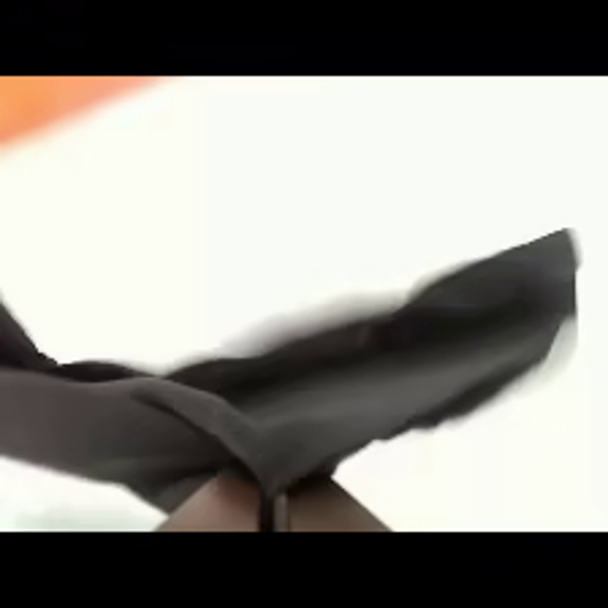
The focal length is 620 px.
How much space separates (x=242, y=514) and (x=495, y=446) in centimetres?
35.3

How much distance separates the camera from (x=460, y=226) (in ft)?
1.600

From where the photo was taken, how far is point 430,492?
46.4 centimetres

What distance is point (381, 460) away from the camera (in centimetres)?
48.7

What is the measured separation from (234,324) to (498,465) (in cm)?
25.8

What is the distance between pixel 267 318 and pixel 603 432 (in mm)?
280

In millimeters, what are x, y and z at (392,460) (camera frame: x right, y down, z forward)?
(100, 95, 483)

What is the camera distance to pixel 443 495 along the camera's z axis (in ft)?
1.505

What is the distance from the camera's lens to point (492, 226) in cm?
47.4

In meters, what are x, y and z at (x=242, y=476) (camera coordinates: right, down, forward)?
(-0.005, 0.036, 0.162)

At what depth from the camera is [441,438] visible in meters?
0.467

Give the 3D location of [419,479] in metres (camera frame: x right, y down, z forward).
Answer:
(0.117, 0.107, 0.470)

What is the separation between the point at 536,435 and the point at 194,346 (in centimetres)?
30.9

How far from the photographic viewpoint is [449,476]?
1.508ft

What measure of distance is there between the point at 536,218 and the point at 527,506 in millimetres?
207

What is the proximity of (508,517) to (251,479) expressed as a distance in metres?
0.336

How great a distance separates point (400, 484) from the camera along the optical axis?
47.6 centimetres

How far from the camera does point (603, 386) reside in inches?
16.50
